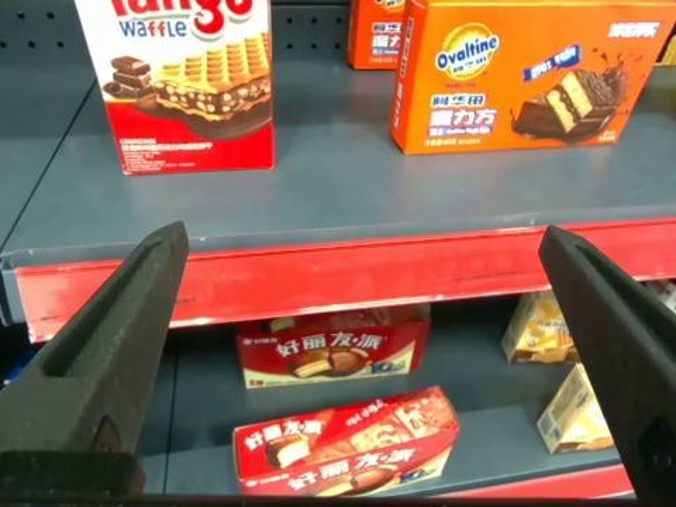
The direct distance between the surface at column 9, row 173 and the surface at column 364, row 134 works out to 24.2 cm.
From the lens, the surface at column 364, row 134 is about 34.8 cm away.
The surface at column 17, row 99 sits 39.1 cm from the camera.
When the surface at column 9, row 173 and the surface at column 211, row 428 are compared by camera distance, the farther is the surface at column 211, row 428.
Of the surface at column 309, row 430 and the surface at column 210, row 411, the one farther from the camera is the surface at column 210, row 411.
